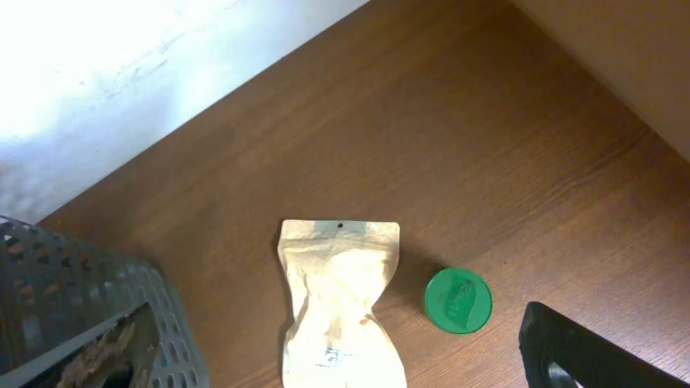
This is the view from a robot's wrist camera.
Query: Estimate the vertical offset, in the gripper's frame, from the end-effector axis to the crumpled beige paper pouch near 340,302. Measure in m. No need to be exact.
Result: 0.21 m down
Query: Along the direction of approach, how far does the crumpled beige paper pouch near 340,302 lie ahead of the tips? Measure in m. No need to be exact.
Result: roughly 0.25 m
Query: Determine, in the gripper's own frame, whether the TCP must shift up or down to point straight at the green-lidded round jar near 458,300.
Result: down
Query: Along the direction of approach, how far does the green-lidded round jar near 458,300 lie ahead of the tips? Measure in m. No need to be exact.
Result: roughly 0.20 m
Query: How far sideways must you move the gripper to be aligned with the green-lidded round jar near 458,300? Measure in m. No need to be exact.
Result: 0.11 m right
